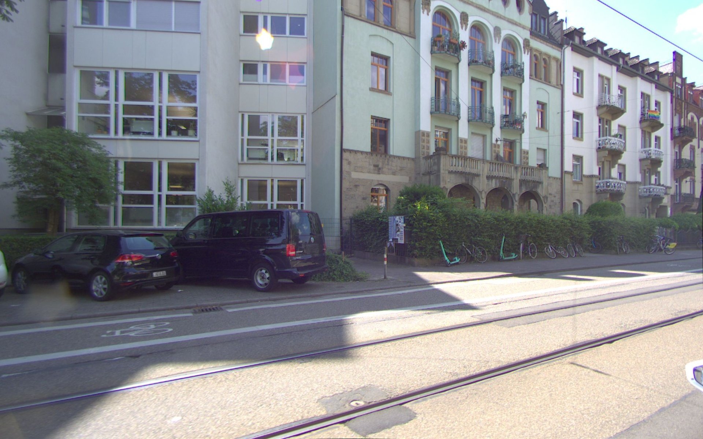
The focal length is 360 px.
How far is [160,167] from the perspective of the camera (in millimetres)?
15551

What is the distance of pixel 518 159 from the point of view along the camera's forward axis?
83.9 ft

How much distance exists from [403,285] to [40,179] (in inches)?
473

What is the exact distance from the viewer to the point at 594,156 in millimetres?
30951

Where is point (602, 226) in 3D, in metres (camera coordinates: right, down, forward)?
(14.61, 0.26, 21.24)

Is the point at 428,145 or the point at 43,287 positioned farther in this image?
the point at 428,145

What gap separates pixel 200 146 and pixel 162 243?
26.5 feet

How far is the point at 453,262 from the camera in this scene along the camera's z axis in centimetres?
1385

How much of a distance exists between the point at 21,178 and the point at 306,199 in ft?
40.7

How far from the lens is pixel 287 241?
849 centimetres

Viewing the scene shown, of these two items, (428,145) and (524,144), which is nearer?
(428,145)

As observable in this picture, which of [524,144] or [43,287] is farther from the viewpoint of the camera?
[524,144]

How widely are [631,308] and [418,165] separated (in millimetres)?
15143

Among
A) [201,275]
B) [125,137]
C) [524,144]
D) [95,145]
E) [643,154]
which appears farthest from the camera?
[643,154]

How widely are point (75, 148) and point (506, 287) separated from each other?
14.3 m

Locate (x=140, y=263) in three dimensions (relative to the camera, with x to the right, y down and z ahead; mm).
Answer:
(-4696, 879, 7907)

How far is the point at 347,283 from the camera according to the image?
9.49 m

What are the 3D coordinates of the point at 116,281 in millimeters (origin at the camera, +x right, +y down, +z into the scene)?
(-4844, 1171, 7348)

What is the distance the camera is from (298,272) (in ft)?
28.3

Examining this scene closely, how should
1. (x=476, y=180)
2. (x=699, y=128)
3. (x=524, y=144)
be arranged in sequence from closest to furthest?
(x=476, y=180) → (x=524, y=144) → (x=699, y=128)

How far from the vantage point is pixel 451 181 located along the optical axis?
66.2 feet

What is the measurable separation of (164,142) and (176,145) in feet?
1.65

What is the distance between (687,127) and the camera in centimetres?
4247
